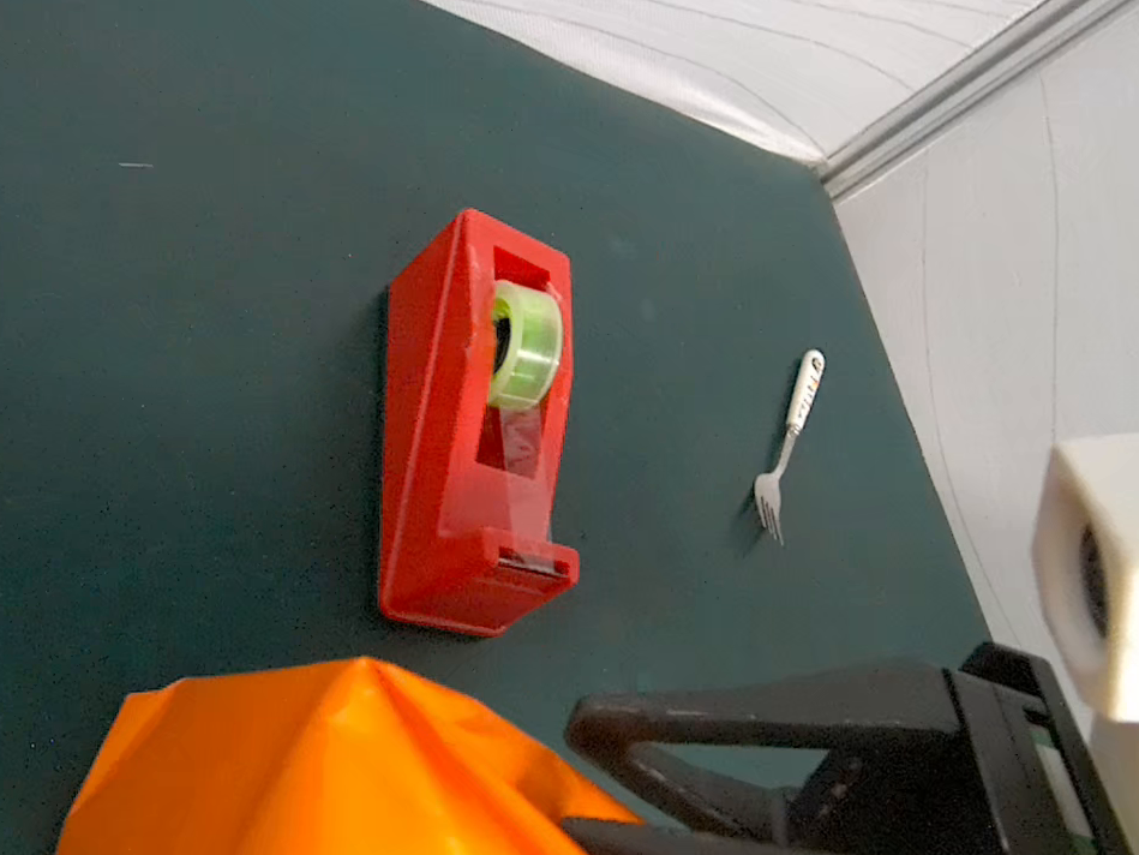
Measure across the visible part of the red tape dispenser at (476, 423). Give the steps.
True size ≈ 7.6 cm
Endpoints: (384, 421), (566, 426)
Size in pixels = √((566 − 384)² + (426 − 421)²) = 182 px
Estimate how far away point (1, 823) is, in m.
0.23
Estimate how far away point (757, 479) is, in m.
0.50
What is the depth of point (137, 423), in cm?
29.3
